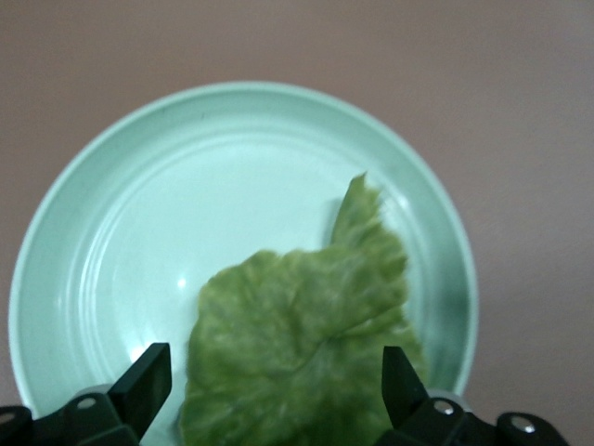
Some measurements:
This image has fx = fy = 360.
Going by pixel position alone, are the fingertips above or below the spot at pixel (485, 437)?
Above
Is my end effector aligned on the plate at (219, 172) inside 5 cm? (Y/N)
N
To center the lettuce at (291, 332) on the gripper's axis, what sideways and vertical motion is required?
Right: 0.7 cm and up: 1.6 cm
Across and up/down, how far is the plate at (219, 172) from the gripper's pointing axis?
Left: 3.3 cm and up: 8.9 cm
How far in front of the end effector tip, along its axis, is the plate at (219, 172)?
3.6 cm
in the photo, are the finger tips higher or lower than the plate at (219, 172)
Lower
